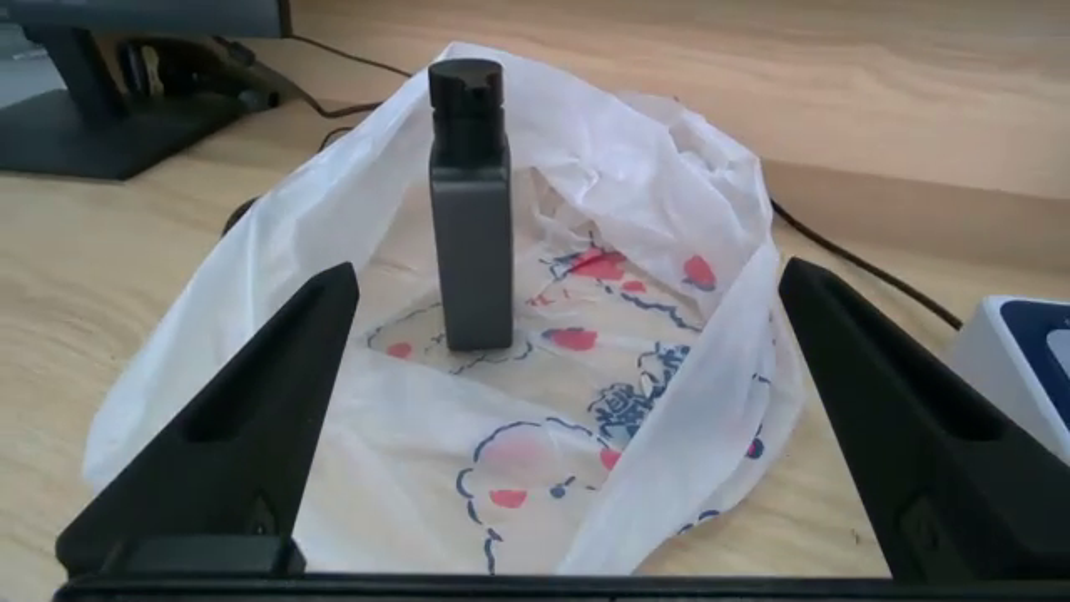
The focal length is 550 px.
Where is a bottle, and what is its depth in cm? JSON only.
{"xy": [472, 218], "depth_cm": 24.4}
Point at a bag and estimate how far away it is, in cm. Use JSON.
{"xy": [686, 184], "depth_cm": 34.5}
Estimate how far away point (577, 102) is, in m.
0.379
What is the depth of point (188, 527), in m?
0.063
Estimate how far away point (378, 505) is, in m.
0.191
